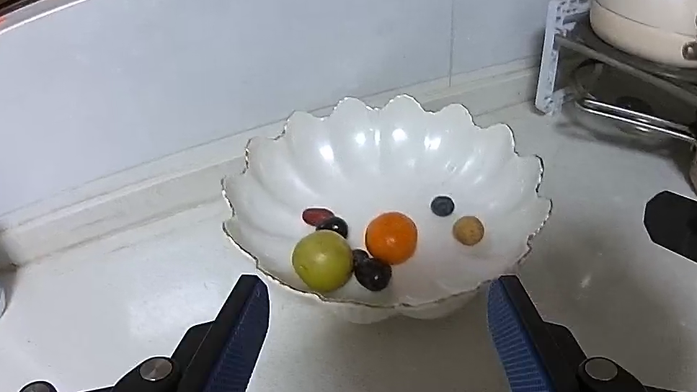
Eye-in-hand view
Is the green round fruit seen at 320,257 too wide to fit between gripper fingers opened all the way to 2.2 centimetres? (Y/N) -> Y
On the screen, to get to the green round fruit seen at 320,257, which vertical direction does the white scalloped bowl seen at 360,163 need to take? -> Down
in the photo, does the white scalloped bowl seen at 360,163 have to go down or up to get to the blueberry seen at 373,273? -> Down
versus the white scalloped bowl seen at 360,163, is the green round fruit seen at 320,257 farther or closer in camera depth? -> Closer
